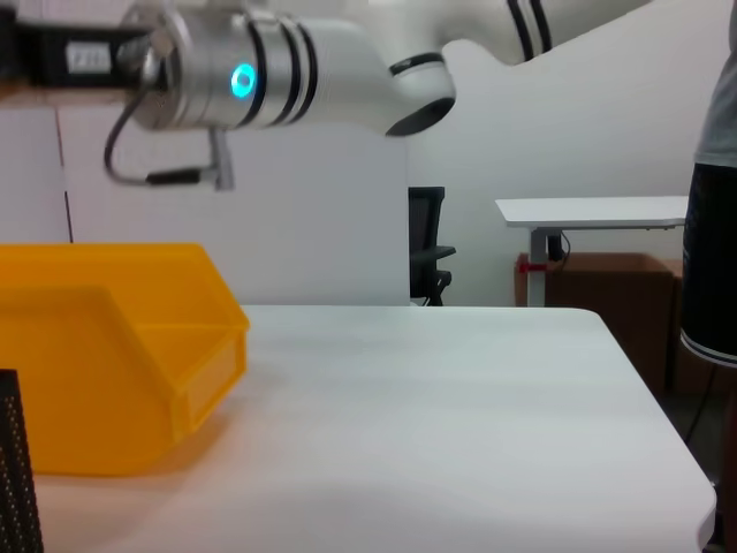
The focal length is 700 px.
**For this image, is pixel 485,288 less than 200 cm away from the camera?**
No.

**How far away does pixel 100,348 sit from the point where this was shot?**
Approximately 39.0 cm.

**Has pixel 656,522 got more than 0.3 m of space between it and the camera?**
Yes.

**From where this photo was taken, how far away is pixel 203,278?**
Approximately 50.9 cm.

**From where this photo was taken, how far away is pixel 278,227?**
Approximately 82.3 cm.

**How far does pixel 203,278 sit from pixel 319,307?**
Approximately 30.8 cm.

